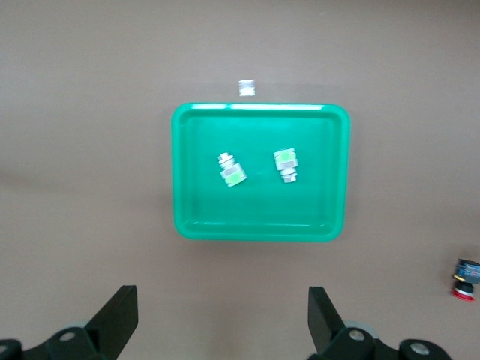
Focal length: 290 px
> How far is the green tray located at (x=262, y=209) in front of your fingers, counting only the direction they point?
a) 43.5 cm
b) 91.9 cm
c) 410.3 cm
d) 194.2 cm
a) 43.5 cm
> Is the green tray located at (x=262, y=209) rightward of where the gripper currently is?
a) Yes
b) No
a) Yes
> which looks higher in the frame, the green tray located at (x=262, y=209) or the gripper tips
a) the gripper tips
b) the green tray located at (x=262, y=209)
b) the green tray located at (x=262, y=209)
